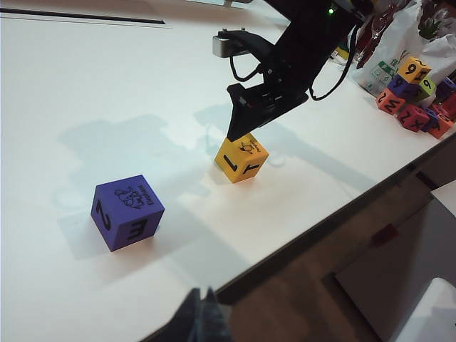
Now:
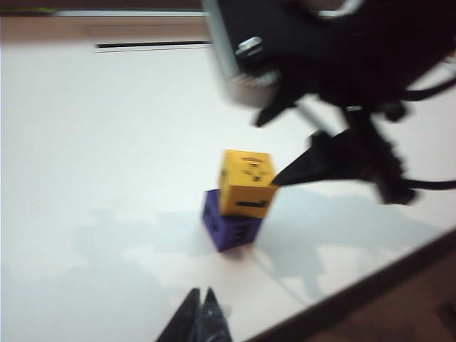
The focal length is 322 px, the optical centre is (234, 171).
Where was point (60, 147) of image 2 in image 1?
out of view
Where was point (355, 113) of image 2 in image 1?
moved
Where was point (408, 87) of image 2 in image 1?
moved
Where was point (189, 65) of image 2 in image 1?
[80, 42]
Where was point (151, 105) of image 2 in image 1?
[30, 84]
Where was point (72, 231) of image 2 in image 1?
out of view
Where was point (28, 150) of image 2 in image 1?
out of view
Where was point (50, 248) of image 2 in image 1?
out of view
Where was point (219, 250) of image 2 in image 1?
[114, 249]
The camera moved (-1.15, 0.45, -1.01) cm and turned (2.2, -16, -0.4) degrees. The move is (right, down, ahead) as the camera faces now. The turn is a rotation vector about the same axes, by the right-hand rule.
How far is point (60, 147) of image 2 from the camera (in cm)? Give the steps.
Same point in image 1: out of view, so can't triangulate
Estimated depth ≈ 41.9 cm
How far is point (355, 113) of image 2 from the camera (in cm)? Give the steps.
Same point in image 1: it moved, so can't triangulate
Estimated depth ≈ 21.7 cm
